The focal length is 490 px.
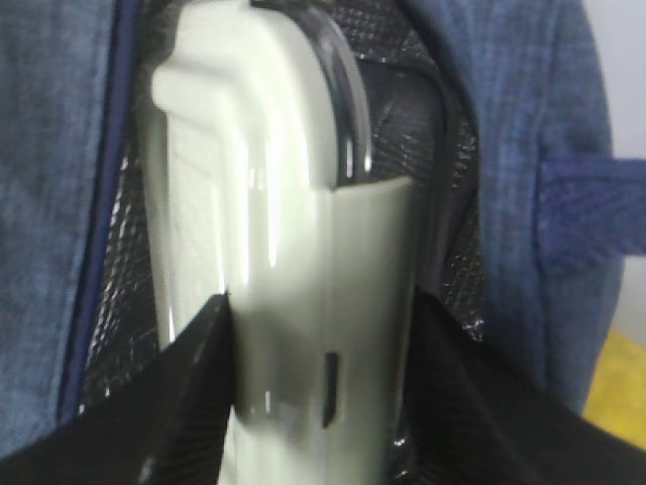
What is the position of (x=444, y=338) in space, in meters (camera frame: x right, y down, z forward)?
(0.023, 0.022, 0.096)

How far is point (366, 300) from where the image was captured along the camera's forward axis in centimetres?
9.7

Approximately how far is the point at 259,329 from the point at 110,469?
0.042m

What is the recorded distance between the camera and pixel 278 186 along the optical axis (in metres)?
0.092

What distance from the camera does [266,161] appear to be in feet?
0.304

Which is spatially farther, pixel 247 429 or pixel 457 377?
pixel 247 429

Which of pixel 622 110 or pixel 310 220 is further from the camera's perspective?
pixel 622 110

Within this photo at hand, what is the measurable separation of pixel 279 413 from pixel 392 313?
1.27 inches

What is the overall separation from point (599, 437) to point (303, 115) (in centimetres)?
6.7

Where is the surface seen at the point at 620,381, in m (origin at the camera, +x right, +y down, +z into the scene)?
(0.095, 0.051, 0.161)

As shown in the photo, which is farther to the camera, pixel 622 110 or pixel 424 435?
pixel 622 110

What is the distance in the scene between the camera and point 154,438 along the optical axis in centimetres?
6.9

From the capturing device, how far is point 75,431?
71mm

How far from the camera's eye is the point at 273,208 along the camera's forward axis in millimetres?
94

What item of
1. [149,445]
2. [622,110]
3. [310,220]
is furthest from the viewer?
[622,110]

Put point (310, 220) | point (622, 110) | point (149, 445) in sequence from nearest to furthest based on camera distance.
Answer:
point (149, 445)
point (310, 220)
point (622, 110)

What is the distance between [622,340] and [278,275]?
0.144m

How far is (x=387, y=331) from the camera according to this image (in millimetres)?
102

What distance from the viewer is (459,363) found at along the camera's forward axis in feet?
0.285

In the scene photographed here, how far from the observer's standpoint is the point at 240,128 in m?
0.094

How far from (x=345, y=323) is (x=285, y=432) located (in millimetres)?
30

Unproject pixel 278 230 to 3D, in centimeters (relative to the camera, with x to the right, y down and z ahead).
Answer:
(-0.9, 0.1, 9.4)
